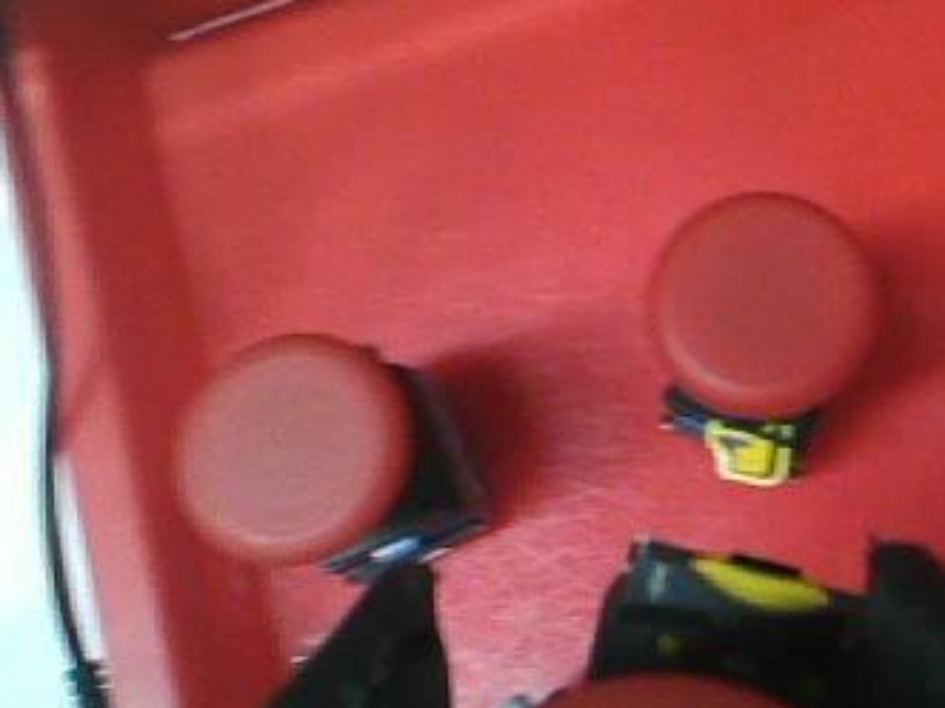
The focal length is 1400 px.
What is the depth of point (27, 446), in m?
0.313
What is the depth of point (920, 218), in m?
0.305
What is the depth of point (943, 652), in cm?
9.5
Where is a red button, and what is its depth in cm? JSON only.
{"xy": [298, 441], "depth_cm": 22.9}
